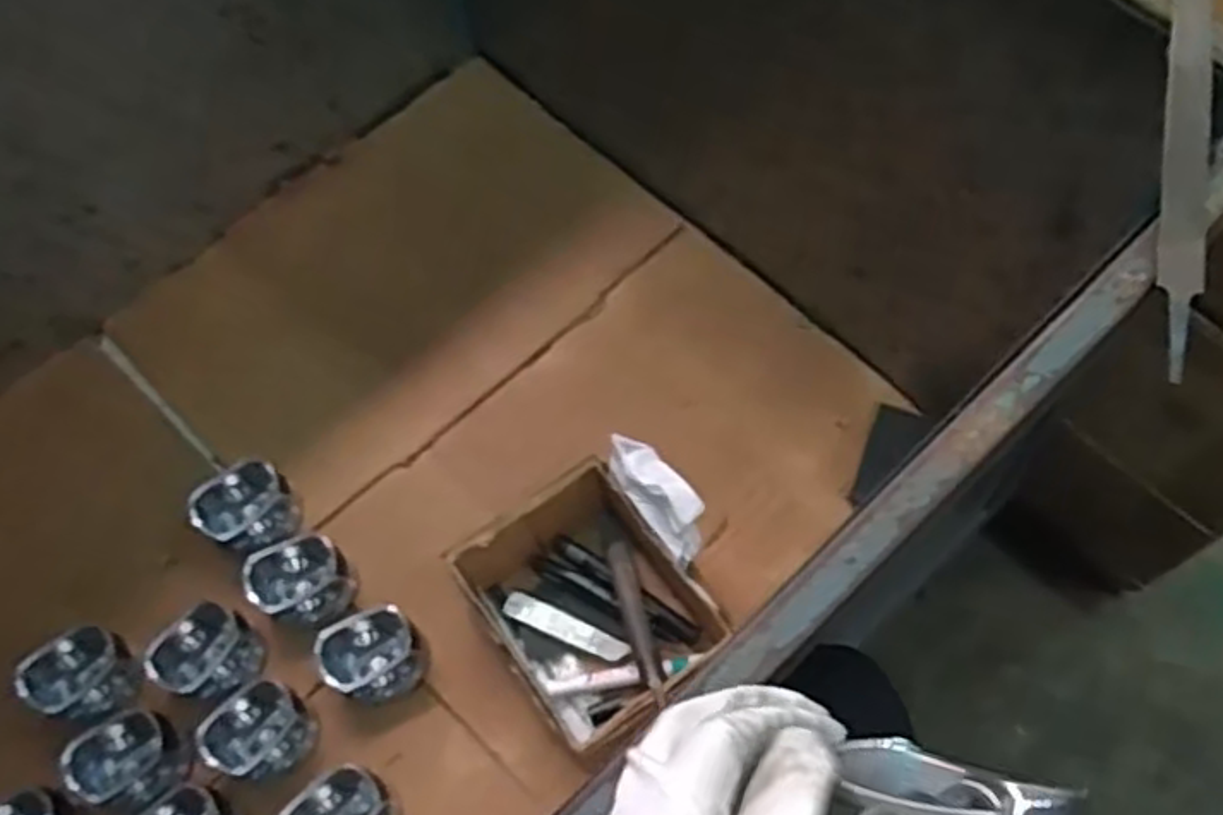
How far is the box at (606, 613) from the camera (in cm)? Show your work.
Opposite edges: (512, 514), (662, 705)
Physical size ≈ 20.1 cm
Apparent size = √((662 − 512)² + (705 − 514)²) = 243 px
Focal length ≈ 1050 px
Depth = focal length × physical size ÷ apparent size = 1050 × 20.1 ÷ 243 = 86.9 cm
